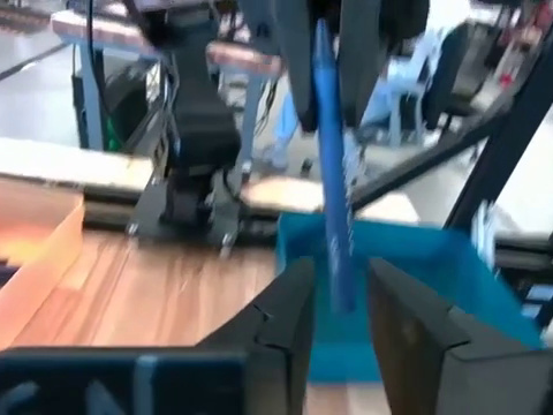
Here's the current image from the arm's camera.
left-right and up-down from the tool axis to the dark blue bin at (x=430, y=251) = right 6 inches; down 7 inches
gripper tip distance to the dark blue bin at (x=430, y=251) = 17 inches
